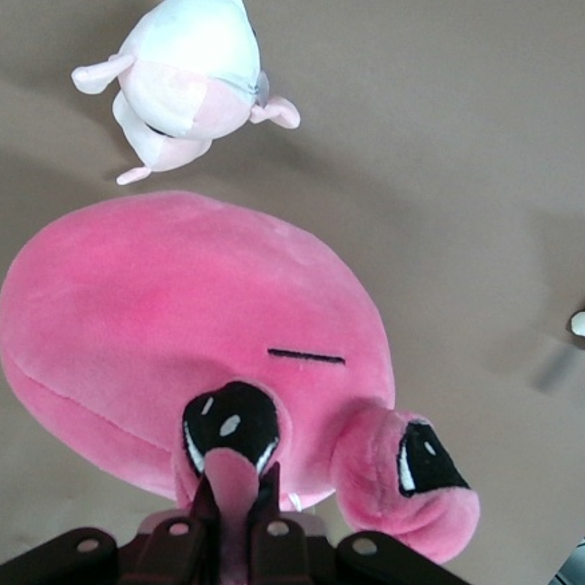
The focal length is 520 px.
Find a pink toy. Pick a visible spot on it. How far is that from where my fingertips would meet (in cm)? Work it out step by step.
Where the fingertips would meet: pixel (240, 509), depth ≈ 16.4 cm
Pink toy: pixel (186, 335), depth ≈ 19.0 cm
Forward = object depth - fingertip depth = 19.0 - 16.4 = 2.6 cm
Right of the fingertips ≈ -2.1 cm
Down from the fingertips ≈ -5.4 cm
Total distance = √(forward² + right² + down²) = √(2.6² + (-2.1)² + (-5.4)²) = 6.4 cm
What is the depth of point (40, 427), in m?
0.592
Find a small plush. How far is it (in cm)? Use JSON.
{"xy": [186, 66], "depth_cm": 35.0}
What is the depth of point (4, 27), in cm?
43.9
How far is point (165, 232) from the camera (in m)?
0.209
